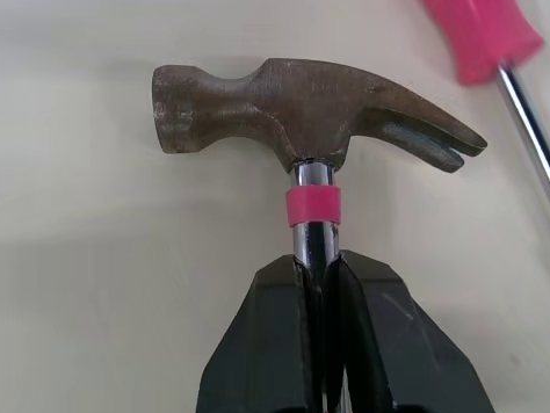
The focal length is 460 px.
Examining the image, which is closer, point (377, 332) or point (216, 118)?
point (377, 332)

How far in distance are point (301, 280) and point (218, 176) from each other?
39mm

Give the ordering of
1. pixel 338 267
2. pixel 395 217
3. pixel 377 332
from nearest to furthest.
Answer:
1. pixel 377 332
2. pixel 338 267
3. pixel 395 217

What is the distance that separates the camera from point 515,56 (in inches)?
4.84

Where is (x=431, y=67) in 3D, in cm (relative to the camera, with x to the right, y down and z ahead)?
(4.5, -3.9, 13.1)

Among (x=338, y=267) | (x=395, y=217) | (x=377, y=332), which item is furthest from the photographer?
(x=395, y=217)

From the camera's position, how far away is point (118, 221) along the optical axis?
10.8 cm

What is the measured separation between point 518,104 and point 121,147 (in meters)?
0.105

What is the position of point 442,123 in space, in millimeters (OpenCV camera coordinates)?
(39, -19, 105)

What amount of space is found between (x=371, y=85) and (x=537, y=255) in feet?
0.208

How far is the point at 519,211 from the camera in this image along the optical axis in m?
0.121

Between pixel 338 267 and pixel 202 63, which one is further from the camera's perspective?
pixel 202 63

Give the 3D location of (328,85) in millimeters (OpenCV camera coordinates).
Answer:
(12, -27, 101)

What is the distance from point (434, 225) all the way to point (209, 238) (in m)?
0.057

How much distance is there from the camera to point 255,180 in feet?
0.383

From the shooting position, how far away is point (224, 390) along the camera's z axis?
0.204 ft

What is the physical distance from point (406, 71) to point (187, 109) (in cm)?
6.5

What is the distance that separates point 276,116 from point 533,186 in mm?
75

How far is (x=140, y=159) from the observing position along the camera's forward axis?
4.48 inches

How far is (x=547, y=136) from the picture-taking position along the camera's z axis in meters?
0.122

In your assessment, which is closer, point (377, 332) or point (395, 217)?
point (377, 332)

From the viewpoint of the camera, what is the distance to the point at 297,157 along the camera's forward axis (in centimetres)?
10.0

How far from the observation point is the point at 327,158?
10.0cm
